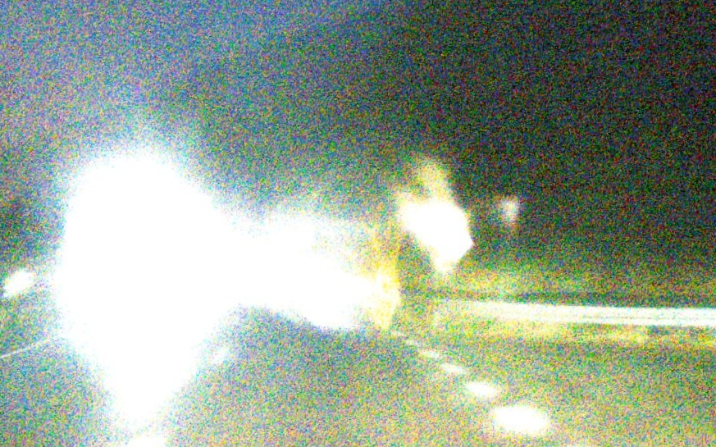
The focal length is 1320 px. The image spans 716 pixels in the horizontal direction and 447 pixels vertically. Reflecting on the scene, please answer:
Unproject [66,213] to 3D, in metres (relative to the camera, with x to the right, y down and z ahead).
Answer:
(-8.96, -0.28, 40.93)

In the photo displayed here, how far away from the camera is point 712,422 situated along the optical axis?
12.5 m

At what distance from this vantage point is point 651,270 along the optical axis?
33.7 m

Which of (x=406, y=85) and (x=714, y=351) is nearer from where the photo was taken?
(x=714, y=351)

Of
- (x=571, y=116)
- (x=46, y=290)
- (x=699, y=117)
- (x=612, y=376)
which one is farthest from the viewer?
(x=571, y=116)

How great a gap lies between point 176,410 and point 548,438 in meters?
3.92

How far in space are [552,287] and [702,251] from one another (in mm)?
5566

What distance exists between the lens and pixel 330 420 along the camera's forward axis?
42.2 feet

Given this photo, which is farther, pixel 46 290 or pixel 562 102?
pixel 562 102

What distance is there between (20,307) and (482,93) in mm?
14022

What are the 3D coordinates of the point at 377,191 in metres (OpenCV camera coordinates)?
(0.55, -0.85, 36.84)

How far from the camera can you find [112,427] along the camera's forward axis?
39.6 ft

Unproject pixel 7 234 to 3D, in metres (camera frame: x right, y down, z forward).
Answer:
(-8.51, 0.27, 32.39)

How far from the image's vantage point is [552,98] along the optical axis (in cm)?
3569

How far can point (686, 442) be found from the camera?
37.2 ft

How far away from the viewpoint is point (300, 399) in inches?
579

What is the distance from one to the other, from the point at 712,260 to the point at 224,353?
48.3 ft

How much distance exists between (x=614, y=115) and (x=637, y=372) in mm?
17498

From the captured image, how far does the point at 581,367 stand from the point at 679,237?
14249 mm

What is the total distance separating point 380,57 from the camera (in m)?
36.7

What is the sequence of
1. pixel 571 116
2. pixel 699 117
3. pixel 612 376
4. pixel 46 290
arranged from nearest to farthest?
1. pixel 612 376
2. pixel 46 290
3. pixel 699 117
4. pixel 571 116

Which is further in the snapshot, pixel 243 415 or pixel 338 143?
pixel 338 143

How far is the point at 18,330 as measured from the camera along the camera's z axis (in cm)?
2918
